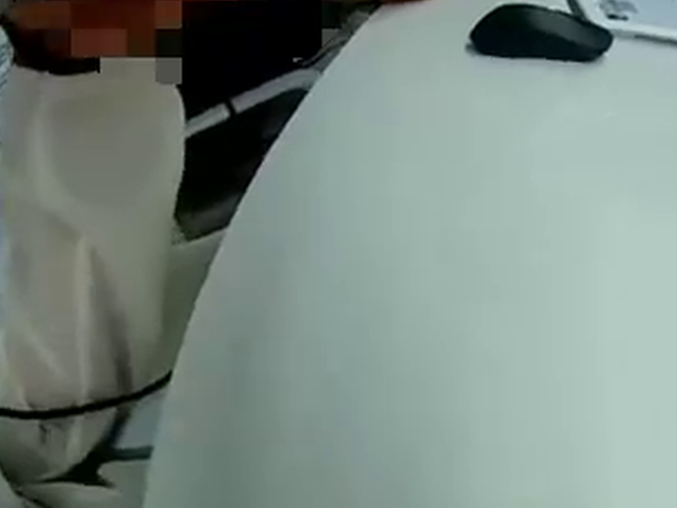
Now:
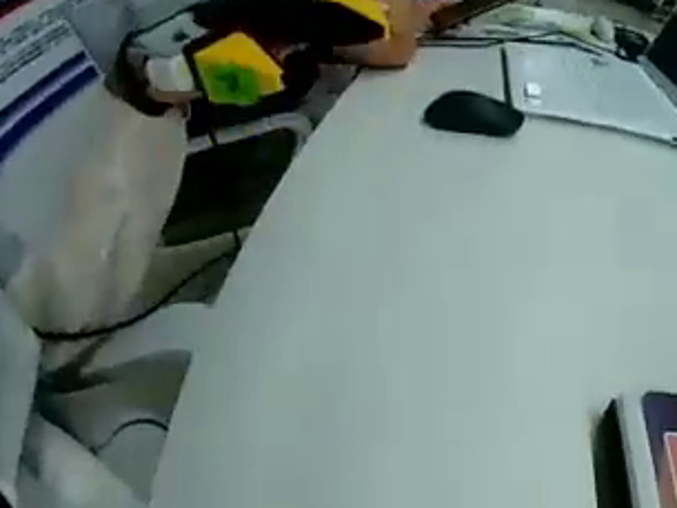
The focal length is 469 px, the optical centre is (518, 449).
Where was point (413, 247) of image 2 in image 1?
[463, 252]
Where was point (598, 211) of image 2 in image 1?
out of view
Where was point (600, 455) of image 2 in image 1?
out of view
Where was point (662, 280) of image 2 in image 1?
out of view
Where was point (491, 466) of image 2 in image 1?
out of view
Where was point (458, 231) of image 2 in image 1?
[539, 215]
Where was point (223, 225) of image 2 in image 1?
hidden
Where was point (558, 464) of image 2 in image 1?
out of view
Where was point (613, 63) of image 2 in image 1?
out of view
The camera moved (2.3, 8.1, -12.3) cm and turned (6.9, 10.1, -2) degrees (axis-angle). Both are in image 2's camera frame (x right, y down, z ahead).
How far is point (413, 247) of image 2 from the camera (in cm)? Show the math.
Same point in image 1: (463, 252)
Lens distortion: too large to triangulate
Estimated depth ~ 29.2 cm
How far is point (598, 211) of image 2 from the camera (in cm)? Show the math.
Same point in image 1: out of view, so can't triangulate
Estimated depth ~ 34.6 cm
